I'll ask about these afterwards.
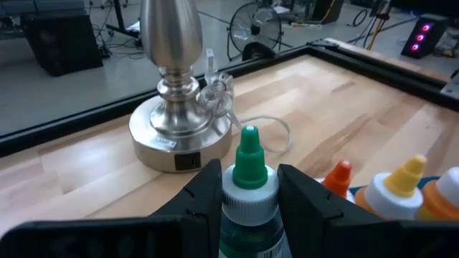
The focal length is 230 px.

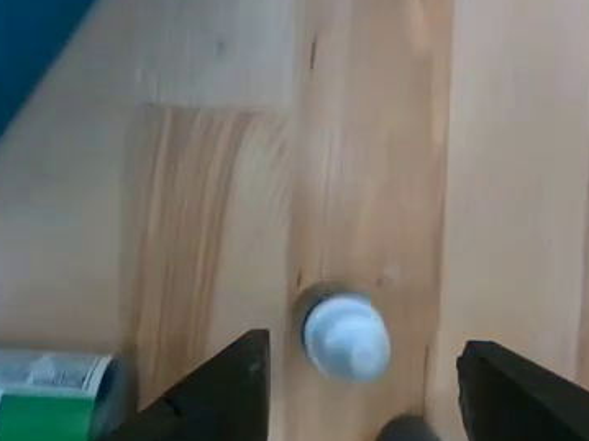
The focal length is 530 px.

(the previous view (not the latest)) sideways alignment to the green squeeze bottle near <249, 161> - Left: 0.003 m.
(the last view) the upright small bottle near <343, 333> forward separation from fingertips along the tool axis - 0.016 m.
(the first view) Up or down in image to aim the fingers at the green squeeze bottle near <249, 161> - Up.
